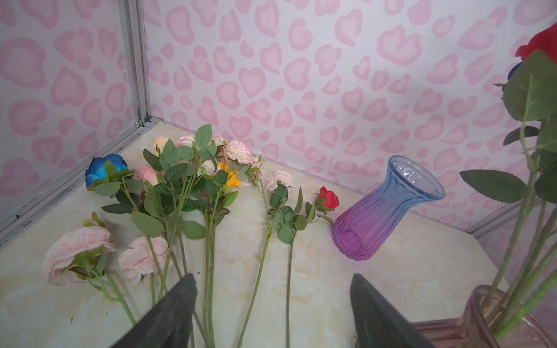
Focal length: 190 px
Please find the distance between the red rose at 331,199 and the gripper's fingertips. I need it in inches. 17.4 inches
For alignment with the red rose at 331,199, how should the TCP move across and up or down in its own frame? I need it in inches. 6.4 inches right, 7.7 inches down
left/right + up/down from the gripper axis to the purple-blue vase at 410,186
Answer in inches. 9.0 inches right, 2.7 inches down
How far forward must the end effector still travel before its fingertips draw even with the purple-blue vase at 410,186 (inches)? 8.1 inches
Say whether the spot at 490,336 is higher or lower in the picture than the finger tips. lower
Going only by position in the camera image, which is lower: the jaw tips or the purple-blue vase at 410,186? the jaw tips
